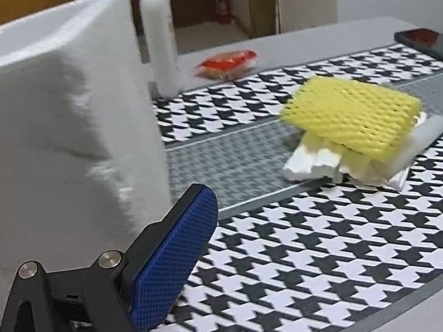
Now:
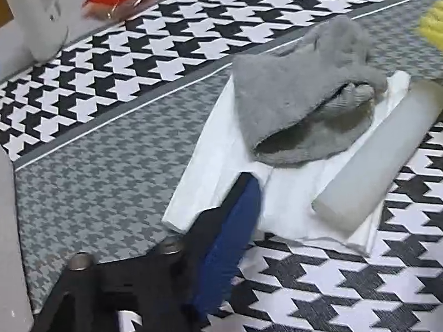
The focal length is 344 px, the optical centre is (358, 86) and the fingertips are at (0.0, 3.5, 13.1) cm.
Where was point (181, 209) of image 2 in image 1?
[294, 166]
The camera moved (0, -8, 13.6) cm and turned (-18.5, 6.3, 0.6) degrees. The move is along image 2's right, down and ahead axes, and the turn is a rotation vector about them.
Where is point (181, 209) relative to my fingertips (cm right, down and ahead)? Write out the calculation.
In image 1: (294, 166)
Lens distortion: too large to triangulate
Estimated depth ≈ 13.4 cm
Right of the camera ≈ -8.0 cm
Down from the camera ≈ 5.6 cm
Offset = (right, down, depth) - fingertips = (-8.0, 5.6, 13.4) - (0.0, 3.5, 13.1) = (-8.0, 2.1, 0.3) cm
Is that point where the fingertips would close? no
